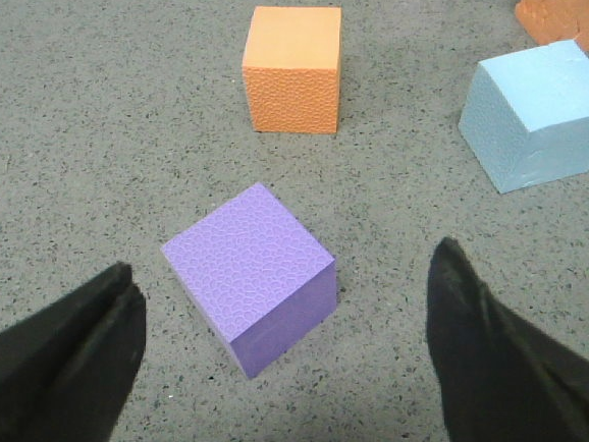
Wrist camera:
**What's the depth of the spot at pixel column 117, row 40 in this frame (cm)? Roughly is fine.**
42

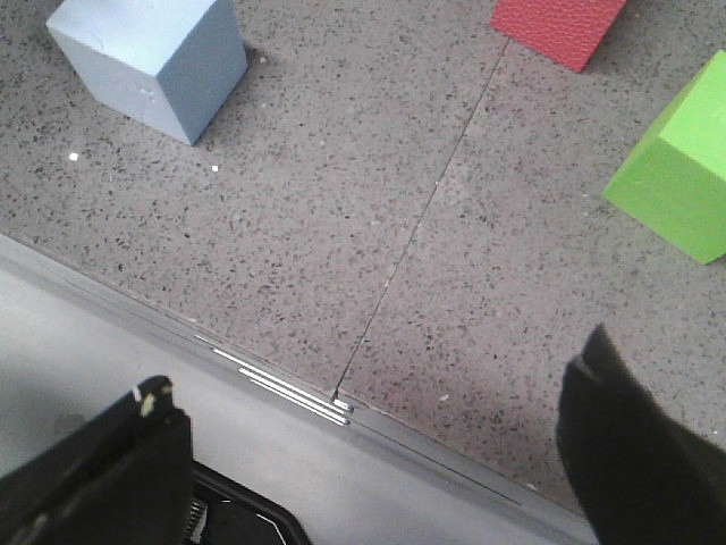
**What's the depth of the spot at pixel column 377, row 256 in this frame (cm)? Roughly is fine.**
28

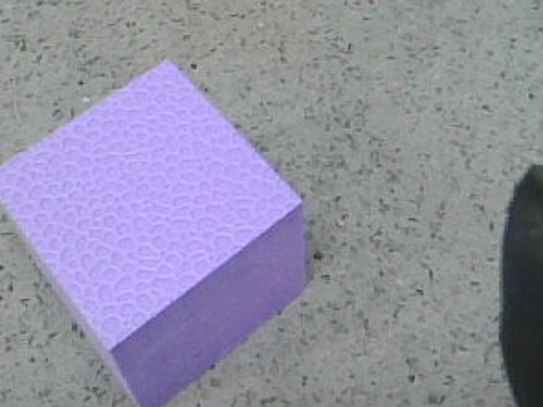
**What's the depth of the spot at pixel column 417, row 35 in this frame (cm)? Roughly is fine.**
33

